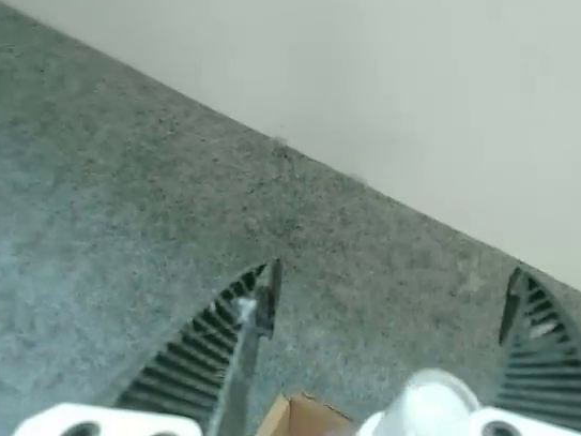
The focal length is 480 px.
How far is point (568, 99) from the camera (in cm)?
24.0
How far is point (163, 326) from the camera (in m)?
0.25
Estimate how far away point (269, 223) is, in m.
0.30
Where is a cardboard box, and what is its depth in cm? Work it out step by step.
Pixel: (299, 415)
Endpoints: (266, 414), (342, 414)
Apparent size = 342 - 266 = 76 px
Actual size ~ 3.1 cm
Distance from the camera = focal length * actual size / apparent size = 480 * 3.1 / 76 = 19.6 cm
